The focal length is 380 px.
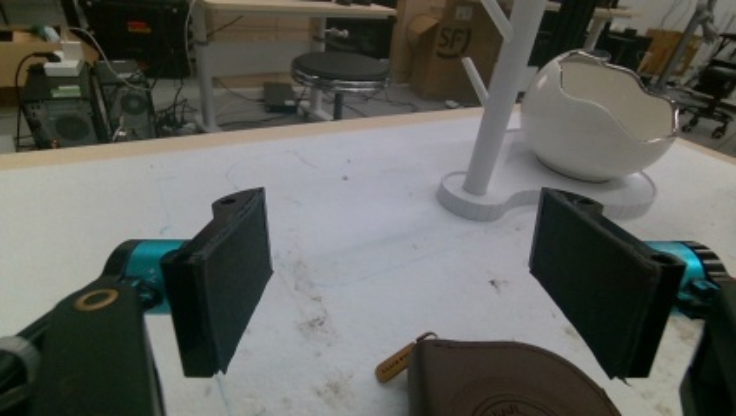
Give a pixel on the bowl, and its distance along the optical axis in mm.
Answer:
(601, 118), 304 mm

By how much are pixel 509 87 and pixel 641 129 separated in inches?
7.78

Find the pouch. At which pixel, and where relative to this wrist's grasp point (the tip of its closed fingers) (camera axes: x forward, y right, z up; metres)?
[507, 382], offset (0.039, 0.047, -0.065)

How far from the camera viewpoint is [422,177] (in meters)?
0.353

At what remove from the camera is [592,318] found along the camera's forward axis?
0.081 meters

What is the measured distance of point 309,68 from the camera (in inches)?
41.78

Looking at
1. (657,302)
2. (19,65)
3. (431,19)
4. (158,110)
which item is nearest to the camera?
(657,302)

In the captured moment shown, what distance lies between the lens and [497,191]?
32.3 cm

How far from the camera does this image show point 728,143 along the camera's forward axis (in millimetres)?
2754

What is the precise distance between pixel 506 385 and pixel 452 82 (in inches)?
104.25

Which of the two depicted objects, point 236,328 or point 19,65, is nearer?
point 236,328

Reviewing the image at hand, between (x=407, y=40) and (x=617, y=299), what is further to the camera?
(x=407, y=40)

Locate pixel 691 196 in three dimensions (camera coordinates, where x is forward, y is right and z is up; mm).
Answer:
(400, 350, 11)

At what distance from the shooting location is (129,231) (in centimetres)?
24.1

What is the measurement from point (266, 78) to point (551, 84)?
219.4 cm

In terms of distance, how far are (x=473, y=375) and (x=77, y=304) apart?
0.138 m

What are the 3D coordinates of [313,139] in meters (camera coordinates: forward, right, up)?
(0.393, -0.055, 0.070)

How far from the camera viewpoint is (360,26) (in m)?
2.633

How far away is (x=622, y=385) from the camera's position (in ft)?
0.620
